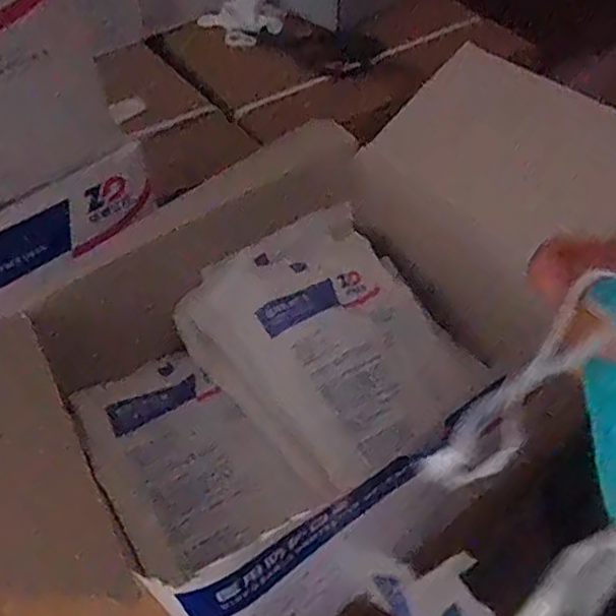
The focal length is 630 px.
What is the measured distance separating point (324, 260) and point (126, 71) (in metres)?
0.616

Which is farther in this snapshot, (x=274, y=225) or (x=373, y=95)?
(x=373, y=95)

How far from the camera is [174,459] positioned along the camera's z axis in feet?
1.288

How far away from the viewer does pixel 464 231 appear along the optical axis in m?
0.409

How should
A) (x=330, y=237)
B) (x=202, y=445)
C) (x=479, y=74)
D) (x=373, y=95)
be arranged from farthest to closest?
(x=373, y=95) > (x=330, y=237) > (x=202, y=445) > (x=479, y=74)

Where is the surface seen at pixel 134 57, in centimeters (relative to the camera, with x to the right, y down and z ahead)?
(-24.7, -35.8, 90.5)

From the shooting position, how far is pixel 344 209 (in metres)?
0.474

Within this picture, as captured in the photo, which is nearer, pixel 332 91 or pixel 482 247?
pixel 482 247

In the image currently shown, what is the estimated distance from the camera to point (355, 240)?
47.4 cm

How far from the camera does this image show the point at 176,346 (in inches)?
17.36

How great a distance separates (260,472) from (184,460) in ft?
0.159

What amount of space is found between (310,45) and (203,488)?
750mm

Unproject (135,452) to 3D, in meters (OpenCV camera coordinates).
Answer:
(-0.107, 0.090, 0.395)

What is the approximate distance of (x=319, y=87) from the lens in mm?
885

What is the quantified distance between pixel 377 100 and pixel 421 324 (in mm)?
497

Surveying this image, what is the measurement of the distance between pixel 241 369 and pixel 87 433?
0.105m

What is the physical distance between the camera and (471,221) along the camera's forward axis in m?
0.398

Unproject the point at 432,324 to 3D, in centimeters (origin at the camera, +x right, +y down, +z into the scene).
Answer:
(8.7, 1.2, 44.5)

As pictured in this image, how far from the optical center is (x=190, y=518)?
0.370 metres

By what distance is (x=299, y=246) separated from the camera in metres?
0.464

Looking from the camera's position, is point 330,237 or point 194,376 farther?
point 330,237

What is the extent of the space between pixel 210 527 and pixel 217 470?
0.035 m

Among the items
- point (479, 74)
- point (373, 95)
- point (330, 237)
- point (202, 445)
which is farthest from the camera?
point (373, 95)
